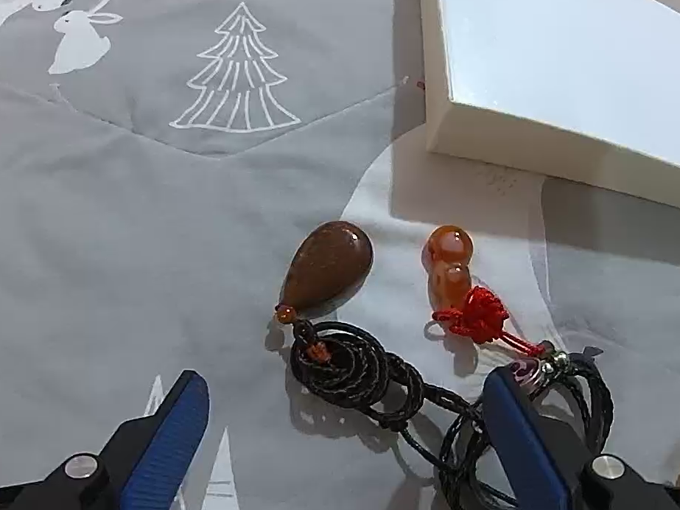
Find the true width of the dark brown pendant at [334, 258]. 21 mm
In three-dimensional space, how far apart are the shallow white box at [579, 58] and the dark brown pendant at [334, 258]? 191 mm
How long is the dark brown pendant at [334, 258] physically? 37 mm
What depth would a depth sensor at the camera report for the dark brown pendant at [334, 258]? 156 mm
What depth would a depth sensor at the camera report for the shallow white box at [579, 58]? 218 mm
